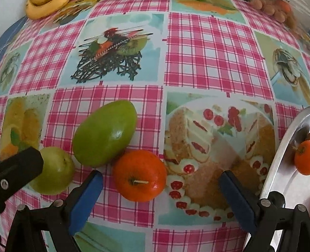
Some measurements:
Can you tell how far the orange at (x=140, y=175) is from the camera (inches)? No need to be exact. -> 3 inches.
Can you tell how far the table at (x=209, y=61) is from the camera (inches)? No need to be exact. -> 5 inches.
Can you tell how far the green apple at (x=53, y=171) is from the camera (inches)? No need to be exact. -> 3 inches.
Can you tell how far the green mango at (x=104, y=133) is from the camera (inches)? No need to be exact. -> 4 inches.
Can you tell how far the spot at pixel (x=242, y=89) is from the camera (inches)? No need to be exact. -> 5 inches.
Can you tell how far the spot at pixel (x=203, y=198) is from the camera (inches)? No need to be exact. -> 4 inches.
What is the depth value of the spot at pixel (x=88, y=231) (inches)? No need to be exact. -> 4 inches.
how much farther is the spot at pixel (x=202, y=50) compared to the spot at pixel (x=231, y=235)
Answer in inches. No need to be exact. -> 2 inches.
